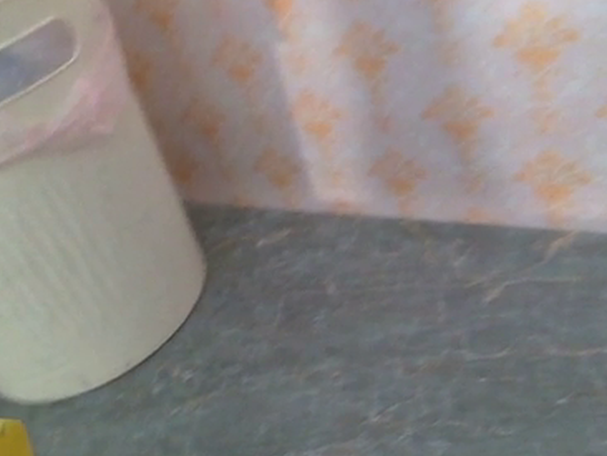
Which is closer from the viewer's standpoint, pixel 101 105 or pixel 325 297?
pixel 101 105

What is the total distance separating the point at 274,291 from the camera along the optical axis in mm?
580

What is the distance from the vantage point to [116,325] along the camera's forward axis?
538mm

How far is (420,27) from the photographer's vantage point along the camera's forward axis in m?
0.500

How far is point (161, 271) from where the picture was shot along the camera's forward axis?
565 millimetres

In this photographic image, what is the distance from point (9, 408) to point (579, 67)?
0.537 metres

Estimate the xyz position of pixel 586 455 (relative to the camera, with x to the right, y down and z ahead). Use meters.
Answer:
(0.164, 0.132, 0.369)

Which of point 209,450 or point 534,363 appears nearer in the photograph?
point 534,363

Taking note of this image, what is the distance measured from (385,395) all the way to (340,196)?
0.252 meters

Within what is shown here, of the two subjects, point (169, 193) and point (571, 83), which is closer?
point (571, 83)

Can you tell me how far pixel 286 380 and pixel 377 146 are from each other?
0.231 m

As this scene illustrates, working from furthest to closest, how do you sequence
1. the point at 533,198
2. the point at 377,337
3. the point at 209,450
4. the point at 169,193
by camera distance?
1. the point at 169,193
2. the point at 533,198
3. the point at 377,337
4. the point at 209,450

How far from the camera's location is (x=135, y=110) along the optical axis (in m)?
0.522

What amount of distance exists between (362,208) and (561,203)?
19.1 cm

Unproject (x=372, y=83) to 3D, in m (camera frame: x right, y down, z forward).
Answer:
(0.060, -0.125, 0.556)

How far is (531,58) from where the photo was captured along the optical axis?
0.469 m

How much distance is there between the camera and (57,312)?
19.99 inches

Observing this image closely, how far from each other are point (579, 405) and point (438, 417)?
0.291ft

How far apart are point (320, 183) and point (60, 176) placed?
0.270 meters

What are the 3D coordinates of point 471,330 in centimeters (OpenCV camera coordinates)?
(12.4, 7.5, 47.1)

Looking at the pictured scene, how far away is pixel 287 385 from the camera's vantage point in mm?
487

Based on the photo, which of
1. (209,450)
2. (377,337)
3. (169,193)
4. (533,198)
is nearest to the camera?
(209,450)

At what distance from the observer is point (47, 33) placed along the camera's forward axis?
44.0 cm
